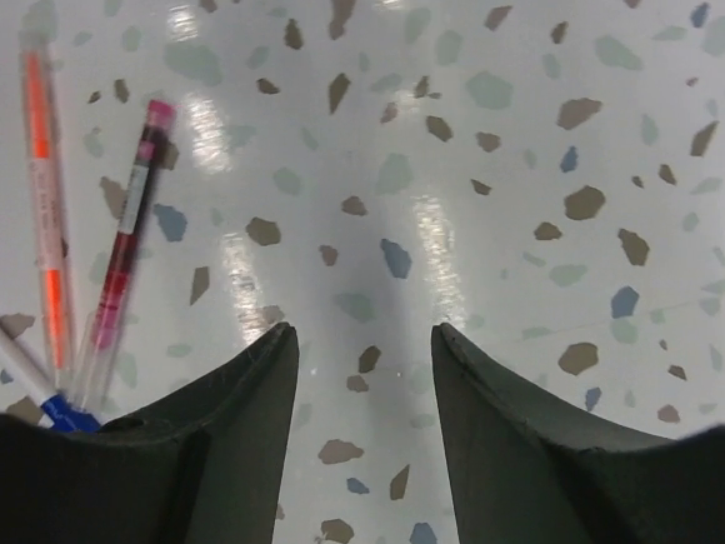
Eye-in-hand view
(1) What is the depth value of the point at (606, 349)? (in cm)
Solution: 23 centimeters.
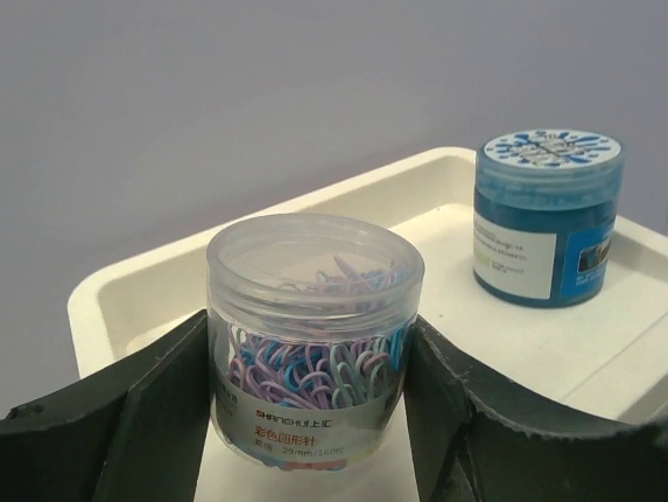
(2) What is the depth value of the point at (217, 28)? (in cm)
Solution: 24 centimeters.
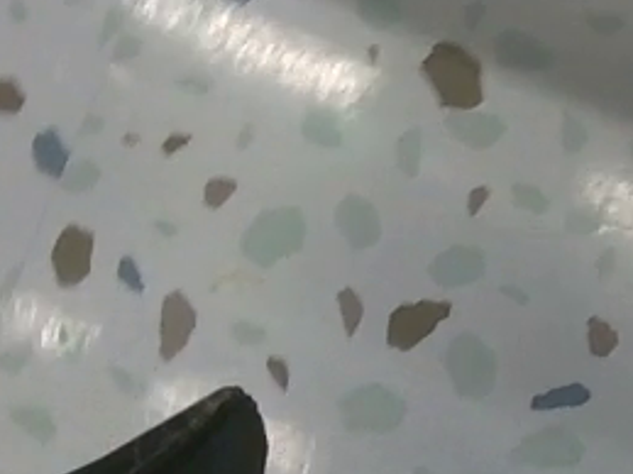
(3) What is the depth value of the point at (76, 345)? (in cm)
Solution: 31 centimeters.
